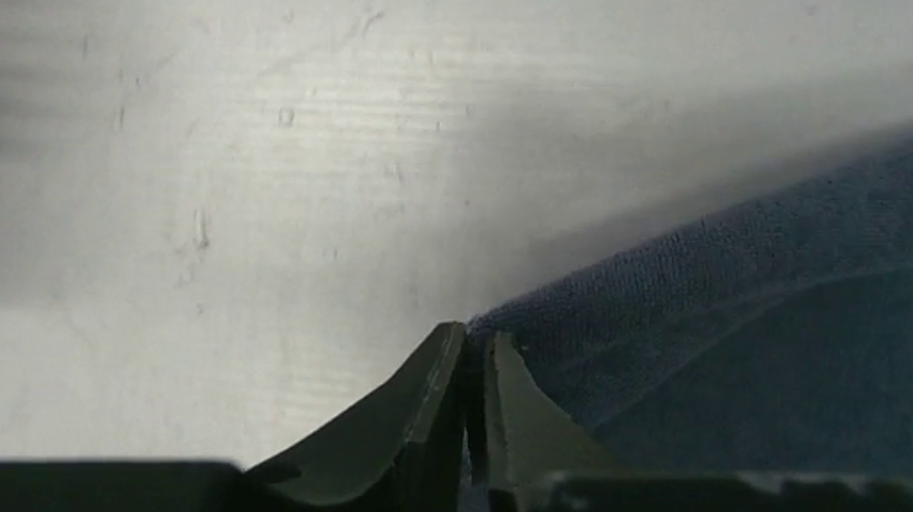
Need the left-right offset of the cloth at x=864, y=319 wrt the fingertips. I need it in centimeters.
Right by 11.6 cm
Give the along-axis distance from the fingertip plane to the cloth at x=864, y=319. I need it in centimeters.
~4.1 cm
